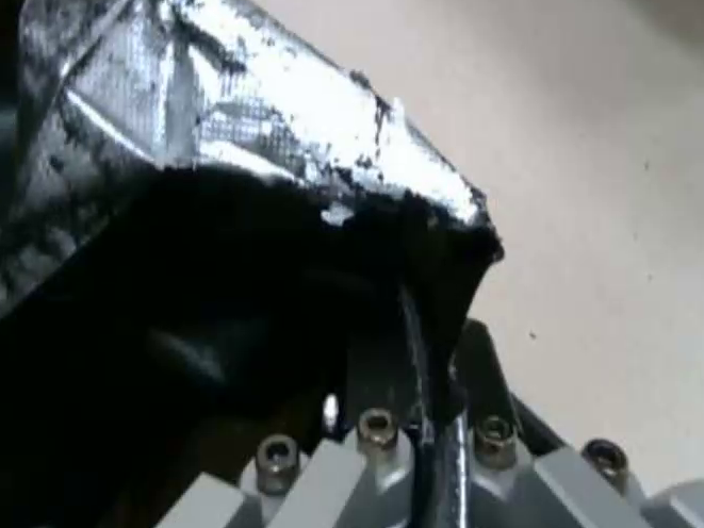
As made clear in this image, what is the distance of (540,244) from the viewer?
45.7 cm

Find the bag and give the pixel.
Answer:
[232, 137]

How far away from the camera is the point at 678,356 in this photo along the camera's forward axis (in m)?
0.42

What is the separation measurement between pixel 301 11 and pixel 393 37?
0.330ft

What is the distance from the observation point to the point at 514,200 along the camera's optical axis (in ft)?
1.49

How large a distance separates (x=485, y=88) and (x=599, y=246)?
13.9 cm

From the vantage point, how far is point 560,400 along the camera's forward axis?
0.52 m

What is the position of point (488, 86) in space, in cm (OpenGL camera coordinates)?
(11.4, 11.1, -42.6)

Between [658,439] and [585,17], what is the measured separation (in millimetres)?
300

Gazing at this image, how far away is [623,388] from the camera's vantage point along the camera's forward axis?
46.5 centimetres

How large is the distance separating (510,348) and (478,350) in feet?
1.42

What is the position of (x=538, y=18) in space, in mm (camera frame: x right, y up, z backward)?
(140, 138, -381)

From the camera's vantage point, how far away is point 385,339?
0.386 ft

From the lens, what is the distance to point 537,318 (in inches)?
19.38

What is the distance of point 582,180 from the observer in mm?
411
